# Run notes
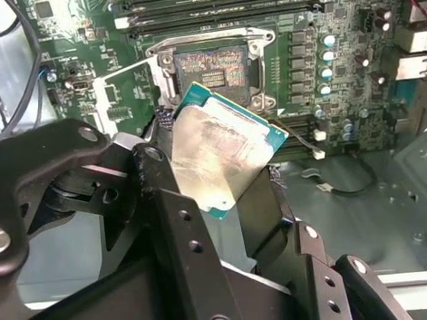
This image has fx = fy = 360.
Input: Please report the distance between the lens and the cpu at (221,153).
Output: 0.146 metres.
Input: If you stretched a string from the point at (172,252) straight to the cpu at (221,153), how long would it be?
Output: 0.077 metres.
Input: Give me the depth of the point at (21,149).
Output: 0.082 metres.
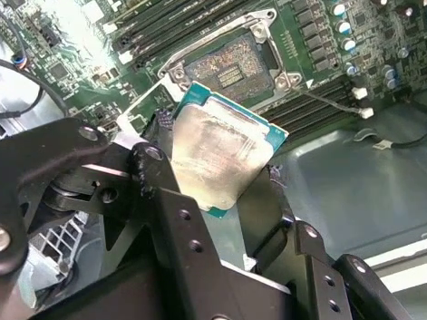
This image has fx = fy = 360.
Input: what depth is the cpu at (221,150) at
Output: 0.143 metres.
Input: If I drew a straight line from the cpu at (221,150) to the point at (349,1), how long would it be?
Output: 0.198 metres.
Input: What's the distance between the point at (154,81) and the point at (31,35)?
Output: 0.102 metres.
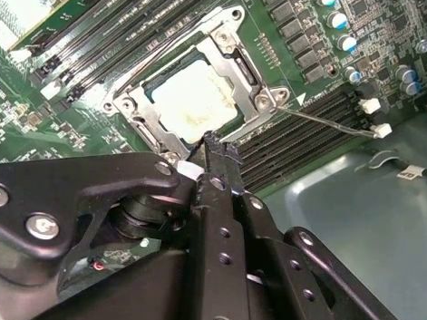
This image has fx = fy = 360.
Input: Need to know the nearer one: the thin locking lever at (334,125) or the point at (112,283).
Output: The point at (112,283).
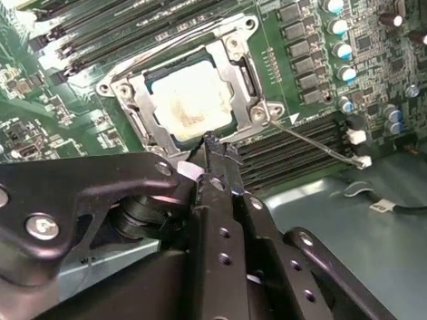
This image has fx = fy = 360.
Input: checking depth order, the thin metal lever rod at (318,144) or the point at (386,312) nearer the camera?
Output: The point at (386,312).
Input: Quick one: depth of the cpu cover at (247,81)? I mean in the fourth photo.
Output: 0.218 metres.
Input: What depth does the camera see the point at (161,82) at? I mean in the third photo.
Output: 0.214 metres.
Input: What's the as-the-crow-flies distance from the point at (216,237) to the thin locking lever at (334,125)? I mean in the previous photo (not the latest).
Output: 0.174 metres.
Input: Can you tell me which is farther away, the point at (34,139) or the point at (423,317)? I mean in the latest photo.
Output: The point at (34,139).
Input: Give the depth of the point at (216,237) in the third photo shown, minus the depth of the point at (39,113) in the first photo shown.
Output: -0.236 metres.
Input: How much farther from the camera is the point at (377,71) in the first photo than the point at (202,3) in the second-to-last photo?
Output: 0.107 metres.
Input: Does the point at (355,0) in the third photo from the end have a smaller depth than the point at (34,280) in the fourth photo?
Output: No.
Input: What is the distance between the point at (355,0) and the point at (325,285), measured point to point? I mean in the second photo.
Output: 0.249 metres.
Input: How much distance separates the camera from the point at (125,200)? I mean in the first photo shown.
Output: 0.108 metres.
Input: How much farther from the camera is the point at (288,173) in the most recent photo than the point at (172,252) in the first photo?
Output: 0.184 metres.
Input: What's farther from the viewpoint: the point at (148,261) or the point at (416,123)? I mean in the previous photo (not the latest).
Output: The point at (416,123).
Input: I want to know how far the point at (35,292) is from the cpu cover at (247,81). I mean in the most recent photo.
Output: 0.178 metres.
